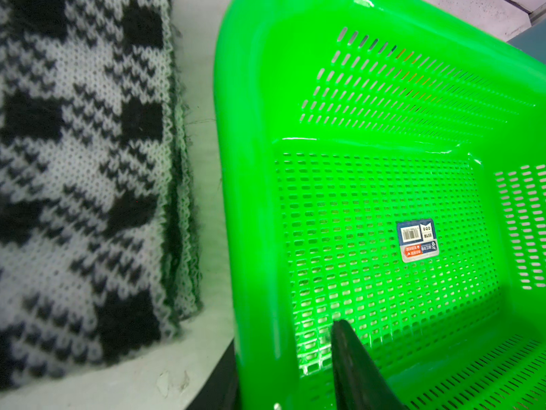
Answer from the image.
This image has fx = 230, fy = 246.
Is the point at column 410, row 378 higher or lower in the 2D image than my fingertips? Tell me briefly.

The point at column 410, row 378 is lower in the 2D image.

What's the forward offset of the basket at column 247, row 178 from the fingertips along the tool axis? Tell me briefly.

Approx. 7 mm.

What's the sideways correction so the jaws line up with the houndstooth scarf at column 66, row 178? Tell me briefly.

Roughly 94 mm left.

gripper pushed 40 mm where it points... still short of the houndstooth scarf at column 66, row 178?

no

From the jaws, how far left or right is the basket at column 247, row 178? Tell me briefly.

Just about 17 mm left.

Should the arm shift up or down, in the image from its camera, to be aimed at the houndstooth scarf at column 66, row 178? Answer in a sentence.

Move up in the image.

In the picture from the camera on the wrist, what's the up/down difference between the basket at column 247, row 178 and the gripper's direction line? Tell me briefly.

61 mm up relative to the gripper axis.

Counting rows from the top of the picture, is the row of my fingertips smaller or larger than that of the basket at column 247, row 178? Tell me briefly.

The row number is larger for the fingertips.

